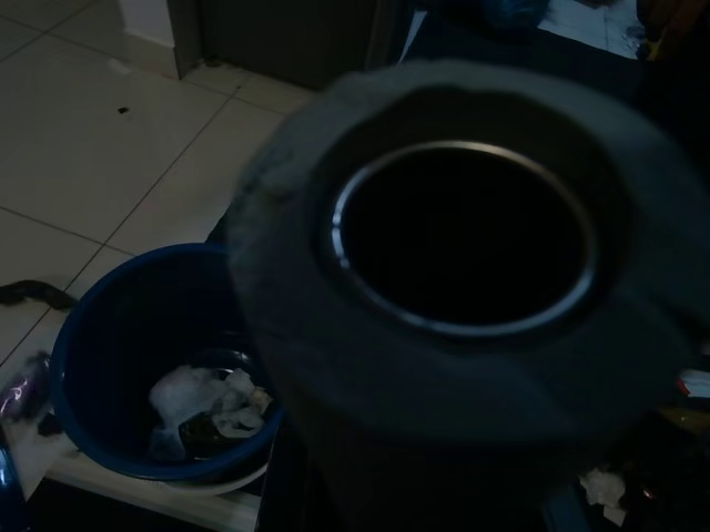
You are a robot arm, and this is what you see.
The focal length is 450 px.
### Of the spot at pixel <97, 239> and the spot at pixel <272, 272>, which sits deeper in the scene?
spot at pixel <97, 239>

### depth from camera for the spot at pixel <310, 405>
I need it in centimeters. A rough figure will do.
6

### How far does the spot at pixel <628, 282> lie from the point of view of this shot (centimeters)? A rough figure will do.
7

### Could you work out the distance between the spot at pixel <483, 140> and the spot at pixel <676, 201> (centimeters)? A rough figure will do.
3

### Distance from the spot at pixel <261, 169> to the spot at pixel <272, 272> (centimeters)? A rough figure will do.
2

### Along the viewing direction, how far away is the spot at pixel <676, 201> (centimeters)? A rough figure will do.
7

